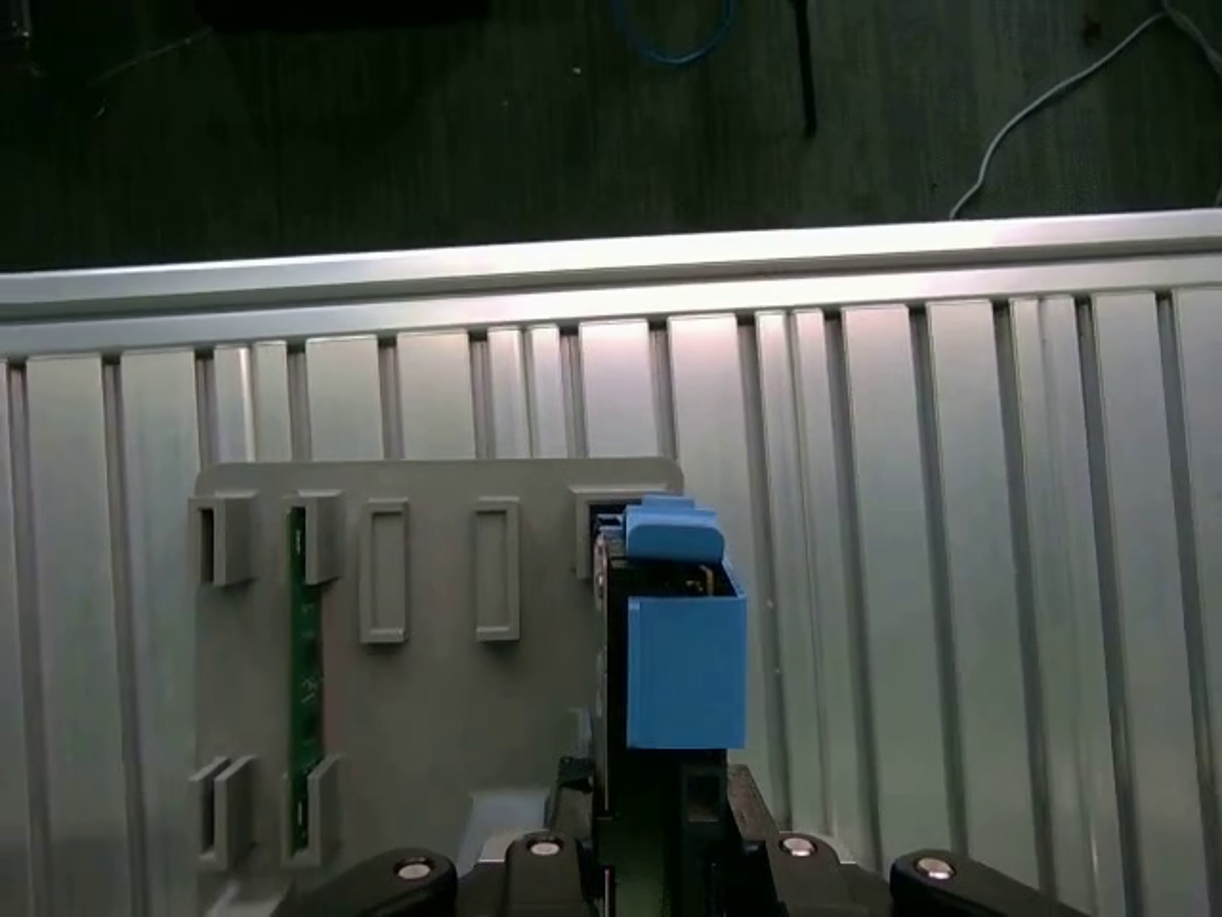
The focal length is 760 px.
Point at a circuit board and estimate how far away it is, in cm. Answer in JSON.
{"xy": [302, 597], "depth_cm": 30.0}
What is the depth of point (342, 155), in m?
1.178
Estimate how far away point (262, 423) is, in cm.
32.5
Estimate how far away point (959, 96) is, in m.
1.267
